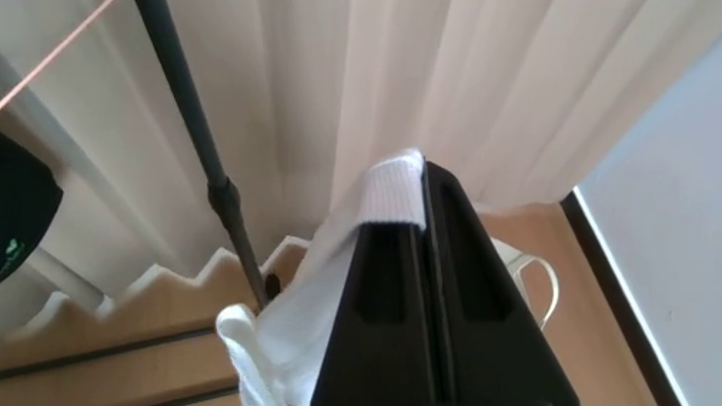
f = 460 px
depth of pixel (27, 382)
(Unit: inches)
Around 48 in.

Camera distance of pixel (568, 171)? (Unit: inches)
It's about 54 in away.

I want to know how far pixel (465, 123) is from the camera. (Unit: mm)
The camera is 1026 mm from pixel (465, 123).

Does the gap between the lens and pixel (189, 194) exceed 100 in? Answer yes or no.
no

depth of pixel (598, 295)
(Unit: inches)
57 in from the camera.

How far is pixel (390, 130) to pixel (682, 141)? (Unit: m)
It's about 0.70 m.

